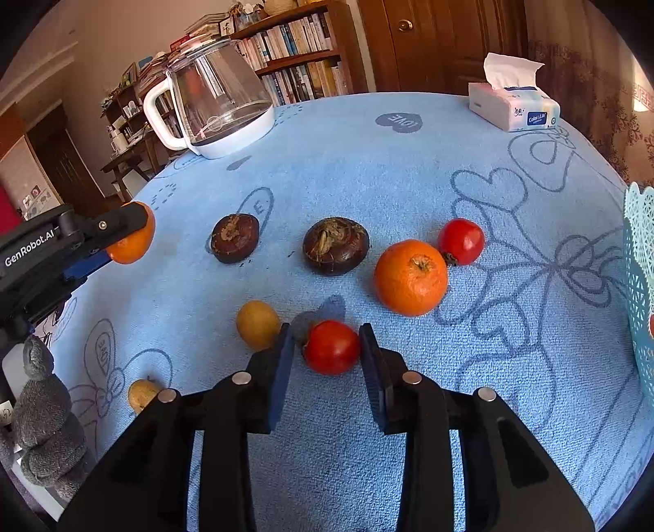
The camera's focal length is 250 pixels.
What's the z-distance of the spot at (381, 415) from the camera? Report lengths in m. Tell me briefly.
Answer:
Along the camera's viewing axis, the spot at (381, 415) is 0.067 metres out.
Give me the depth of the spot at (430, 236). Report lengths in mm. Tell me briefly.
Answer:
Along the camera's viewing axis, the spot at (430, 236) is 158 millimetres out.
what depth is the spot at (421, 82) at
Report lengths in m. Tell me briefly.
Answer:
Looking through the camera, the spot at (421, 82) is about 0.921 metres away.
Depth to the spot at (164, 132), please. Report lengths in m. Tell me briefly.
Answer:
In this image, the depth of the spot at (164, 132) is roughly 0.322 metres.
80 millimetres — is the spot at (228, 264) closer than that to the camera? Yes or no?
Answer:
No.
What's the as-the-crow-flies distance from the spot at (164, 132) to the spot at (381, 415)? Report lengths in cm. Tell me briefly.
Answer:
Straight-line distance, the spot at (164, 132) to the spot at (381, 415): 47.8 centimetres.
